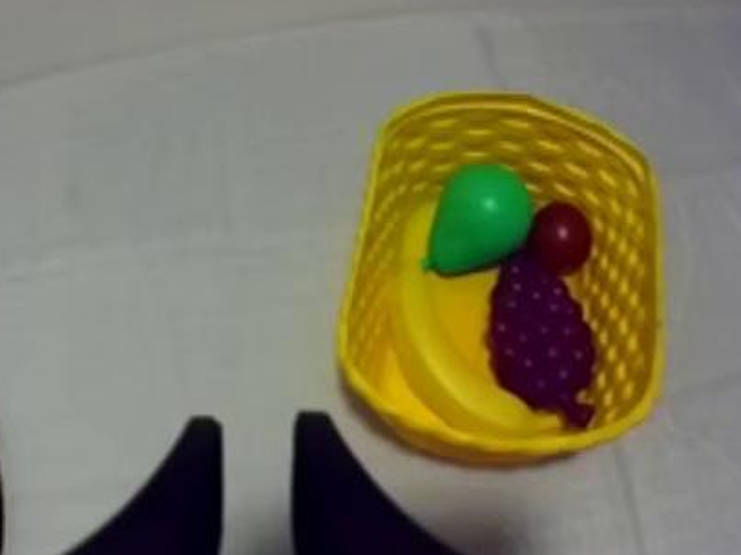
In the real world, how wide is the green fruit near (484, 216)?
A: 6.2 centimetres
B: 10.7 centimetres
A

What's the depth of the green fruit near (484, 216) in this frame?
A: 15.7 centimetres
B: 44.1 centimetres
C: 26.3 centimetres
B

